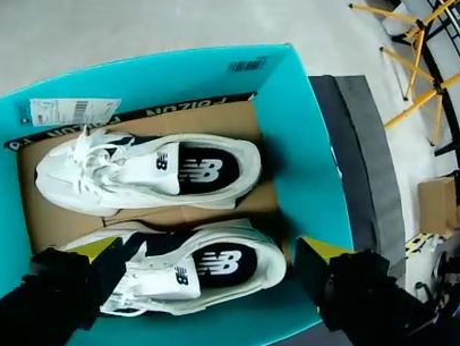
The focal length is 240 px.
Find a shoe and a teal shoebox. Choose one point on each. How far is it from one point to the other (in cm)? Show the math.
Shoe: at (99, 174), depth ≈ 23.0 cm
Teal shoebox: at (160, 83), depth ≈ 24.7 cm
Gap in the image plane ≈ 11.6 cm
Depth gap = 24.7 − 23.0 = 1.7 cm
Straight-line distance = √(gap in the image plane² + depth gap²) = √(11.6² + 1.7²) = 11.7 cm
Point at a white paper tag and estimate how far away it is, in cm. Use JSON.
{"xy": [47, 111], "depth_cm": 22.3}
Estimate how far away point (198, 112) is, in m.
0.35
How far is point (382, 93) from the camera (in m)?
1.40
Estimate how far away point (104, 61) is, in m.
1.16
